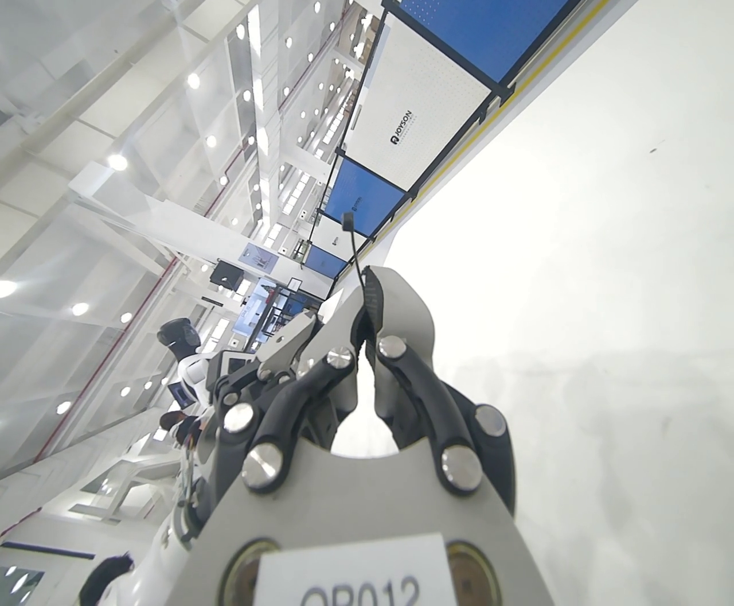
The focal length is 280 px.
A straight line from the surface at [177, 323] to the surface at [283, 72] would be 6111 mm long.
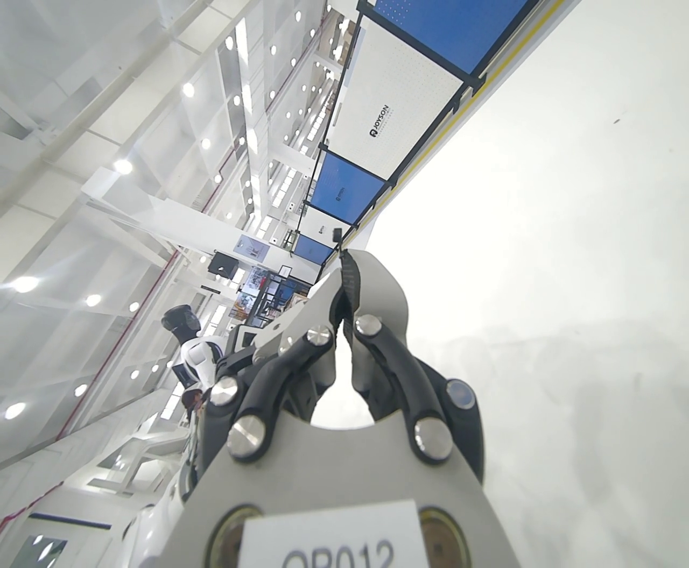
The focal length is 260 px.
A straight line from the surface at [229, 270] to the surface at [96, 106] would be 2937 mm long.
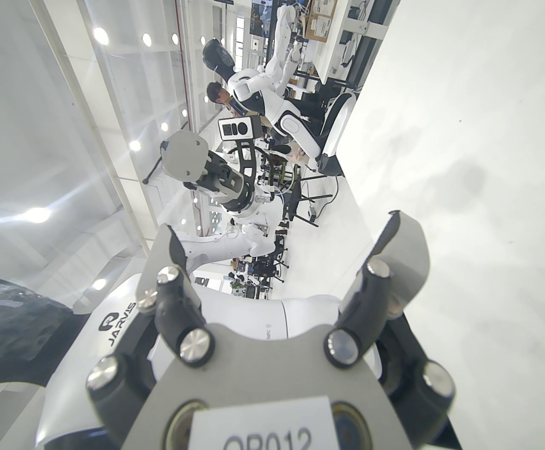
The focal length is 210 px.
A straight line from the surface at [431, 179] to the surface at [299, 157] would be 2599 mm long.
